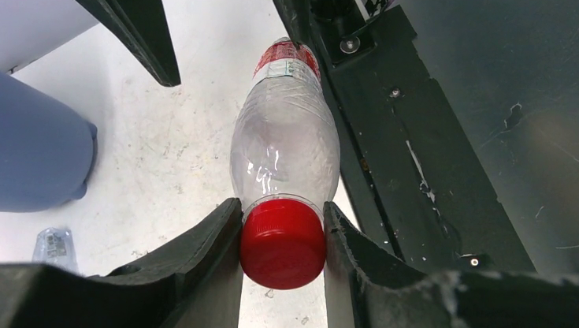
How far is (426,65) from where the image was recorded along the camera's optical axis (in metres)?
0.475

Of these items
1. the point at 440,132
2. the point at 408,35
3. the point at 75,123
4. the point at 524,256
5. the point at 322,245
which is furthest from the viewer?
the point at 75,123

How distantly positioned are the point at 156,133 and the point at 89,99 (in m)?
0.194

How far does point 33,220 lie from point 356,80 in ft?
2.113

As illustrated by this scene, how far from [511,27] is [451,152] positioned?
0.630 feet

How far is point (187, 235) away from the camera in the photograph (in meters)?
0.103

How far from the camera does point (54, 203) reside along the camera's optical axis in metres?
0.579

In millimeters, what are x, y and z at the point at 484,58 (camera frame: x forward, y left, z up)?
(452, -262, 141)

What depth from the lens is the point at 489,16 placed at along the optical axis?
18.29 inches

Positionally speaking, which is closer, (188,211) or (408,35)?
(408,35)

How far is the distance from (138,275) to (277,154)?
85mm

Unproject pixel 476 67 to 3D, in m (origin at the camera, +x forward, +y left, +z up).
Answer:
(0.453, -0.251, 0.130)

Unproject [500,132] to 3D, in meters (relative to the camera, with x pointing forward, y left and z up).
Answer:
(0.423, -0.266, 0.039)

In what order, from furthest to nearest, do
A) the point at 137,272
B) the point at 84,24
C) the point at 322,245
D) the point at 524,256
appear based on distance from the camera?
the point at 84,24 > the point at 524,256 > the point at 322,245 > the point at 137,272

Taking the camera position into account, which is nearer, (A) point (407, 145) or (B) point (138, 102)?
(A) point (407, 145)

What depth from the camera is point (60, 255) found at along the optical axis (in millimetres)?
575

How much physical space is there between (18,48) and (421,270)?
3.160ft

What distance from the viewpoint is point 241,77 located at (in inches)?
22.60

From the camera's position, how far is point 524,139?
1.353 feet

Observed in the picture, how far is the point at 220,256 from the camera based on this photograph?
0.098m

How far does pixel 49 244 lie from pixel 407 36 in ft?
2.186

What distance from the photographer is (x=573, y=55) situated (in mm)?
418
